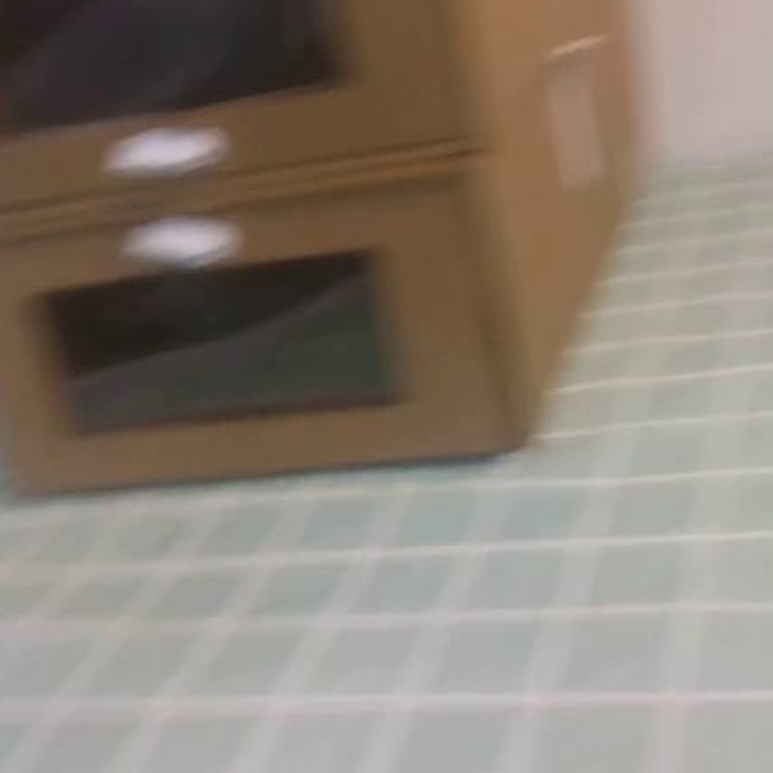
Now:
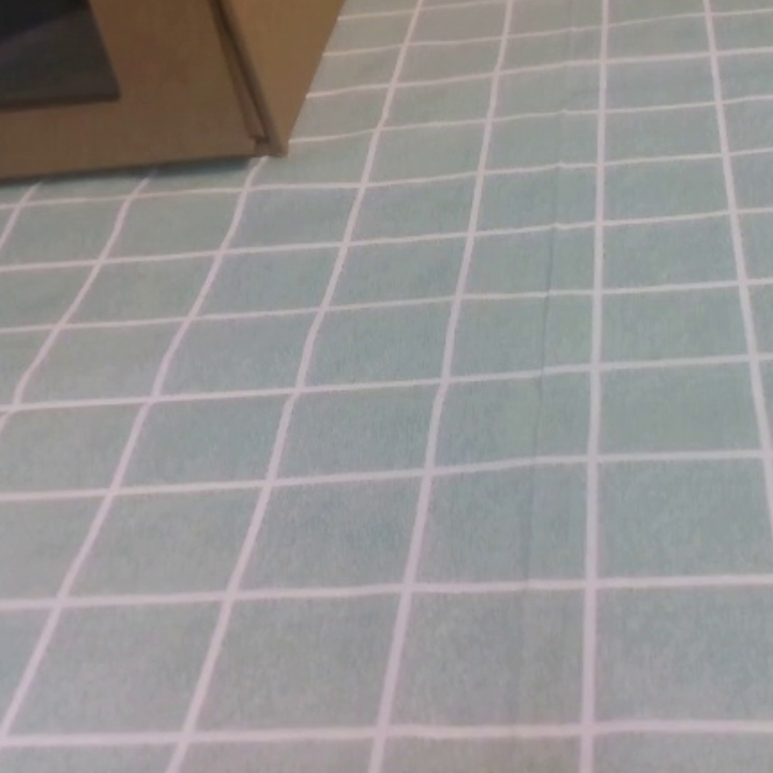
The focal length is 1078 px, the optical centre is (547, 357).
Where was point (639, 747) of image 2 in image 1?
out of view
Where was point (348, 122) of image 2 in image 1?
[585, 419]
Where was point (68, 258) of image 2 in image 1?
[336, 548]
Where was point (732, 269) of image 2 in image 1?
out of view
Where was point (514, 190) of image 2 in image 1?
[746, 496]
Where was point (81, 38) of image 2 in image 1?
[363, 354]
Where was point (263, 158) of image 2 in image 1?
[510, 453]
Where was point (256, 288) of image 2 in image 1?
[502, 588]
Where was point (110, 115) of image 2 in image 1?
[380, 416]
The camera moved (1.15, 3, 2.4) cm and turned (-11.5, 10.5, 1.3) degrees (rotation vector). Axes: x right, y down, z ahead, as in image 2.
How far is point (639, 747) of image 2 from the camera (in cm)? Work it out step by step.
Same point in image 1: out of view, so can't triangulate
Depth by eye ≈ 23.6 cm
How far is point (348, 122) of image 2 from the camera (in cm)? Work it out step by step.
Same point in image 1: (585, 419)
Lens distortion: small
Without the rotation = (585, 419) rotated by (11.5, -10.5, -1.3) degrees = (384, 202)
Parallax in y = 202 − 122 = 80 px
Pixels from centre = 202 − 357 = -155 px
Depth = (focal length × move down − pixels from centre × move ahead) / parallax = (1078 × 3 − (-155) × 2.4) / 80 = (3234 − (-372)) / 80 = 3606 / 80 = 45.1 cm
